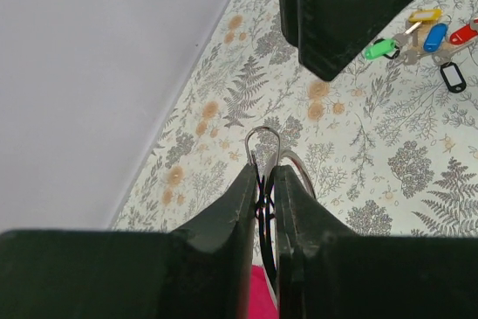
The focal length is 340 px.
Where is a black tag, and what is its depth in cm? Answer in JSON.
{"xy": [455, 82], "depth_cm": 44.3}
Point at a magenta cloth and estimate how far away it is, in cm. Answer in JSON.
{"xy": [263, 314], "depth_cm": 44.4}
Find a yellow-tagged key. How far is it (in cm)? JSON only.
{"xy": [428, 15], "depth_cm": 49.6}
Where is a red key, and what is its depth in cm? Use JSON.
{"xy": [465, 34], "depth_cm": 46.2}
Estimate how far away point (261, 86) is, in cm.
63.4
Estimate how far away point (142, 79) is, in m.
0.720
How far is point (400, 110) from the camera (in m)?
0.471
